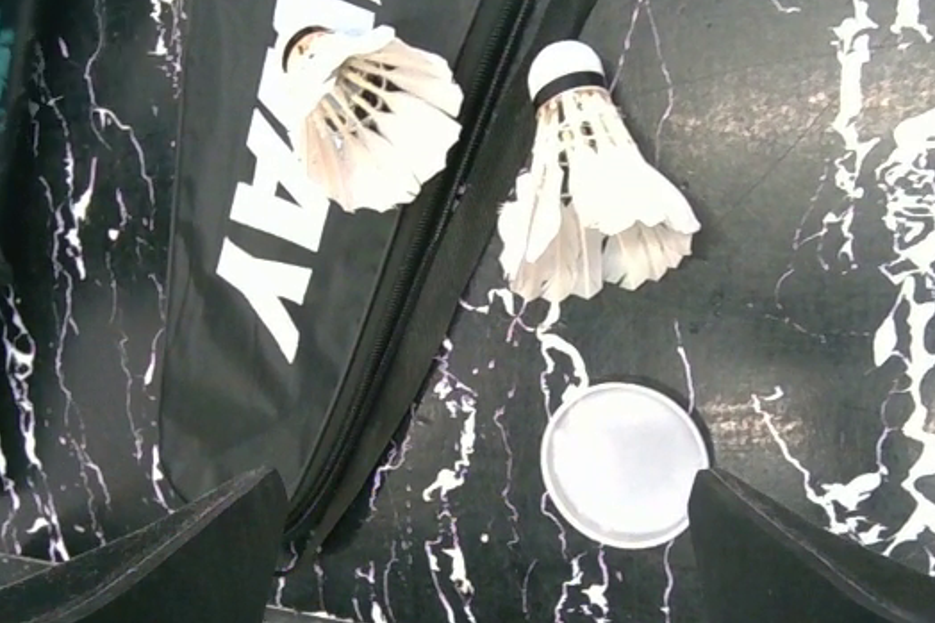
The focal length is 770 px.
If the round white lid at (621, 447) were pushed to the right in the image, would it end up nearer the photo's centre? no
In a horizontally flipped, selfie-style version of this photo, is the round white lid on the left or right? left
